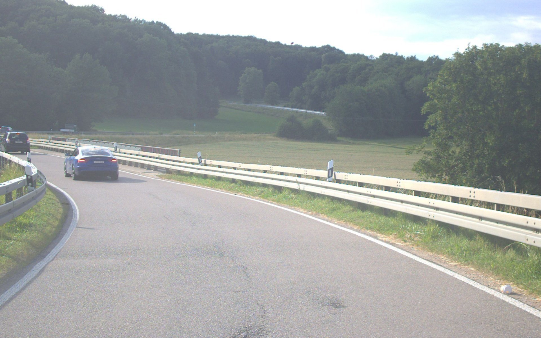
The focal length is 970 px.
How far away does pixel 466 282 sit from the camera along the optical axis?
35.2 ft

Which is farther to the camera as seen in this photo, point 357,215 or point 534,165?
point 534,165

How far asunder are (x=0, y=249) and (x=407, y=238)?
6.23 meters

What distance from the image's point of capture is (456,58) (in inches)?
2165

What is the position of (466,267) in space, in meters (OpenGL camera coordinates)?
(2.51, -1.28, -12.27)

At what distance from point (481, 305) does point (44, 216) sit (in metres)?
13.2

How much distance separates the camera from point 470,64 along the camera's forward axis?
54.2m

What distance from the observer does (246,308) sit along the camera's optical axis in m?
9.38

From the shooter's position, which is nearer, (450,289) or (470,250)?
(450,289)

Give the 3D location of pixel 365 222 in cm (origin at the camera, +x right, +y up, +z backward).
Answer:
(188, -109, -1873)

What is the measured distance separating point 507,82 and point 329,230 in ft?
126

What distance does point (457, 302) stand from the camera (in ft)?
31.0

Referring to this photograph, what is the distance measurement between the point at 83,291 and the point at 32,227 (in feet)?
25.3

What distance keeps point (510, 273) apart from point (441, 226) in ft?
12.4

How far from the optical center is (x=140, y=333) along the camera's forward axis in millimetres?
8170

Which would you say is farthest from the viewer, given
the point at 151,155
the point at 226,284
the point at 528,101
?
the point at 528,101

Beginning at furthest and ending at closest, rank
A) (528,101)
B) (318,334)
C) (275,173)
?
(528,101)
(275,173)
(318,334)

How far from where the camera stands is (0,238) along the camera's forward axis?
14226 mm

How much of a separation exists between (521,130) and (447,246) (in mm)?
41046

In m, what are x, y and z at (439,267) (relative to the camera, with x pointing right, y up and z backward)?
(2.14, -1.28, -12.14)

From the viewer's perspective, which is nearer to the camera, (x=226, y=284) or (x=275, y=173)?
(x=226, y=284)

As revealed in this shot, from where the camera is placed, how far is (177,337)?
8.00m

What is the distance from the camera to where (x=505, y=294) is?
10.2 meters
